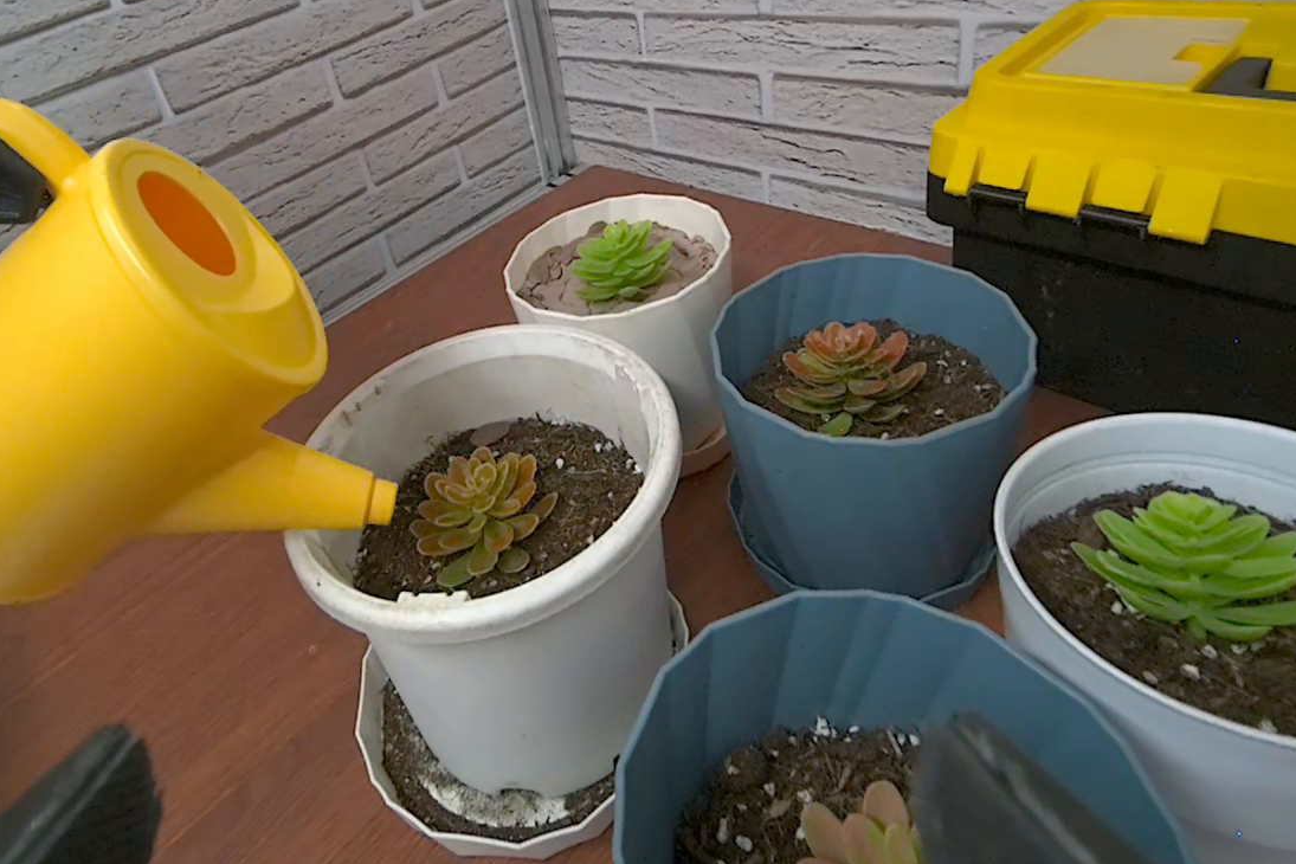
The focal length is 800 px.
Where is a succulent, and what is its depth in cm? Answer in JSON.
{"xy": [1191, 560], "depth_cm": 25.9}
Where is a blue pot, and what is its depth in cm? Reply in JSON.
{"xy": [859, 511], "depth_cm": 33.8}
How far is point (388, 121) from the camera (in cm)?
87.4
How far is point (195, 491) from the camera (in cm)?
25.6
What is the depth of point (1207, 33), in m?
0.427
